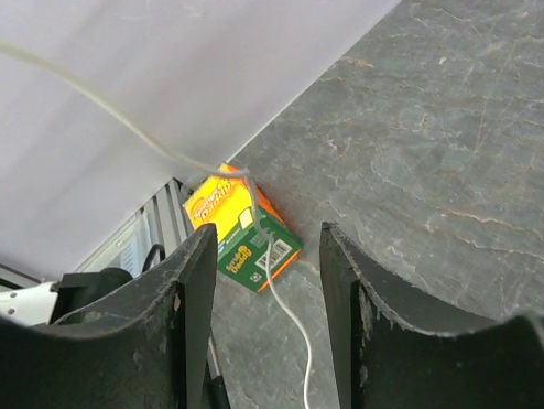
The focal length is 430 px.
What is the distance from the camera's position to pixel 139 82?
0.594 m

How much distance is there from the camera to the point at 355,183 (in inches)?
17.54

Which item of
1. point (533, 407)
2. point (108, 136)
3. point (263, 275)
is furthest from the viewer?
point (108, 136)

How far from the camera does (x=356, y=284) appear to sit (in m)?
0.094

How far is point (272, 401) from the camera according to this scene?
37.7 cm

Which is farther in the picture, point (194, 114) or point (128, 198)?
point (128, 198)

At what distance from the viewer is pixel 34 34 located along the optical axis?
520 mm

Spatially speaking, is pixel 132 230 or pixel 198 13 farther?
pixel 132 230

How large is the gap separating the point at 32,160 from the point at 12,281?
0.220m

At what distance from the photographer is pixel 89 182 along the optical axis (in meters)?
0.662

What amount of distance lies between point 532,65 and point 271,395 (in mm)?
375

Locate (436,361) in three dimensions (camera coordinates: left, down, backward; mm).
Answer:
(-18, 17, -48)

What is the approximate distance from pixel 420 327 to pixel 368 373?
0.019 m

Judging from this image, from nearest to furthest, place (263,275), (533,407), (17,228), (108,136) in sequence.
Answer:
1. (533,407)
2. (263,275)
3. (108,136)
4. (17,228)

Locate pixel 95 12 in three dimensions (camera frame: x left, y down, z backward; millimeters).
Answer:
(222, -240, -526)

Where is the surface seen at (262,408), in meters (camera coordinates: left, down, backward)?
(0.008, 0.176, -0.380)

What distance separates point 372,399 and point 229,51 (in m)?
0.593

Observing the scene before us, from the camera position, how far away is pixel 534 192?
12.73 inches

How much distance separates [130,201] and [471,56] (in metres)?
0.535

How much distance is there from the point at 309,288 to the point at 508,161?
0.205m

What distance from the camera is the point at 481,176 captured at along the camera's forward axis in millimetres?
358

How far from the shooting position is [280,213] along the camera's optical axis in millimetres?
494

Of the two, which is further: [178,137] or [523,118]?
[178,137]
